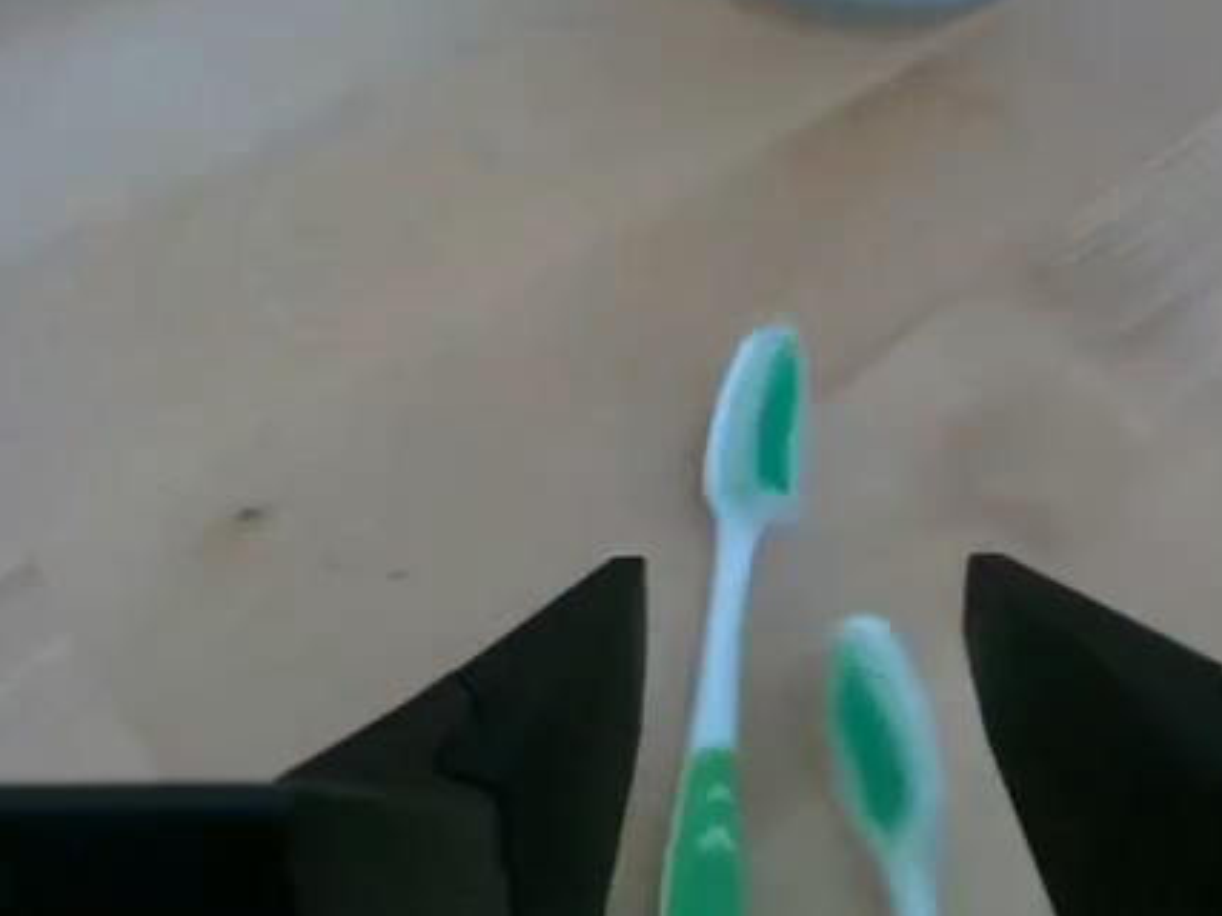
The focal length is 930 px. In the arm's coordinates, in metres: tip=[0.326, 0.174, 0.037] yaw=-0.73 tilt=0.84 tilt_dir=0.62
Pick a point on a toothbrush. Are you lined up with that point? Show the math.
Toothbrush: at (882, 725)
Spot straight below the gripper: (723, 656)
Offset right in the image ~ 0.025 m
Offset up in the image ~ -0.010 m
Image right, in the arm's axes = (cos(yaw), sin(yaw)) = (cos(-0.73), sin(-0.73)) = (0.745, -0.667)
Image up, in the arm's axes = (-sin(yaw), cos(yaw)) = (0.667, 0.745)
Move = offset right * image right + offset up * image up = 0.025 * (0.745, -0.667) + (-0.010) * (0.667, 0.745) = (0.012, -0.024) m
Target = tip + move = (0.326, 0.174) + (0.012, -0.024) = (0.338, 0.150) m
Distance to move = sqrt(0.012**2 + (-0.024)**2) = 0.027 m
Lined up (within 0.02 m)? 0.027 >= 0.02, so no
